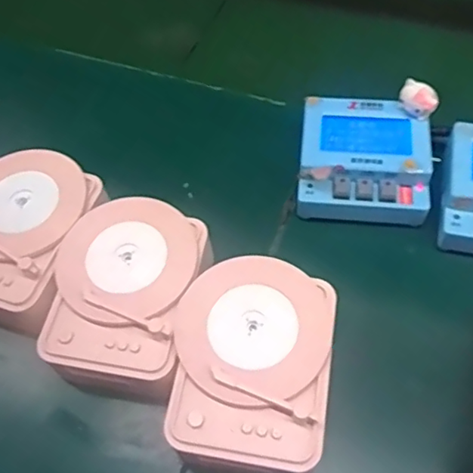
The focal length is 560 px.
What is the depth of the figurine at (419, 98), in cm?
45.0
